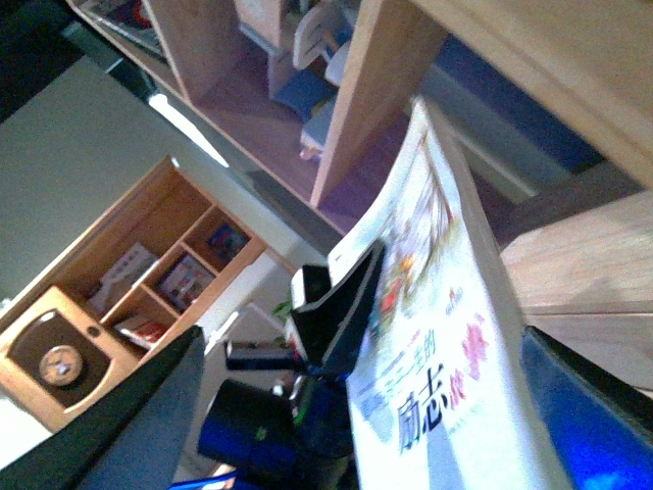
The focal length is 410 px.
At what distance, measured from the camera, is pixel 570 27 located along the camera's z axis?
0.236 m

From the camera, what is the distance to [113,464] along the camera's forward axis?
64mm

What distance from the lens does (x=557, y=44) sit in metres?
0.233

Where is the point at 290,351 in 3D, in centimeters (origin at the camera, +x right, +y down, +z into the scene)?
(-2.5, 7.0, 28.1)

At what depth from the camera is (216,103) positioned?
87.5cm

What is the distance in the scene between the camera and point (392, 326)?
0.703ft

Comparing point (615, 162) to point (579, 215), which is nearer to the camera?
point (615, 162)

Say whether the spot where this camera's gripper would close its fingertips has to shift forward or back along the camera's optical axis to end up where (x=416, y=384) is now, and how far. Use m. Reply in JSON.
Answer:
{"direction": "forward", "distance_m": 0.077}

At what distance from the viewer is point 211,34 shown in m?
0.728

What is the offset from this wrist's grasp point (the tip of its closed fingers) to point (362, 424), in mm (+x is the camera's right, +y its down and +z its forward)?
(12, 72, 118)

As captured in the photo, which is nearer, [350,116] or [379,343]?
[379,343]

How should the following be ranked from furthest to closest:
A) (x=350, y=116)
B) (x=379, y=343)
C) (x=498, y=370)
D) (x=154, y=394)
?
(x=350, y=116), (x=379, y=343), (x=498, y=370), (x=154, y=394)

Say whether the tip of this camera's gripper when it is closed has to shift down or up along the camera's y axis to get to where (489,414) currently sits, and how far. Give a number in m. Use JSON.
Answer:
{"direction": "down", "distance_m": 0.029}

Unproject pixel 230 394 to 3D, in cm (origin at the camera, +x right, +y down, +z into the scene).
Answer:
(-7.0, 10.5, 29.5)

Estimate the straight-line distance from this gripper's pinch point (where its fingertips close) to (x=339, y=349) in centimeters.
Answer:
14.5

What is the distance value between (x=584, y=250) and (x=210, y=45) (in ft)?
2.319

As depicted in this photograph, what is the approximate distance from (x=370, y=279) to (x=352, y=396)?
0.069 m

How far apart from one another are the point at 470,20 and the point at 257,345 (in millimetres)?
254

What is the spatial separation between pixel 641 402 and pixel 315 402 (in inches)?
8.82

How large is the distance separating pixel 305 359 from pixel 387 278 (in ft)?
0.240

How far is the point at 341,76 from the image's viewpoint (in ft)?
1.654

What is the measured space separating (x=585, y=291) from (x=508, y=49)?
31.1 centimetres

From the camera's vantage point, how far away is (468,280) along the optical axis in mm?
152

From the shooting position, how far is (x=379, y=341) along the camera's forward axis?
0.223 meters

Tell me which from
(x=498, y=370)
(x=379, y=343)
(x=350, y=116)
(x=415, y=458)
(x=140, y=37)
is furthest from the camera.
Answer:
(x=140, y=37)

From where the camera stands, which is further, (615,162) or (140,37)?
(140,37)

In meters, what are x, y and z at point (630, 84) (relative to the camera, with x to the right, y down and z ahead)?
(0.176, -0.096, 0.234)
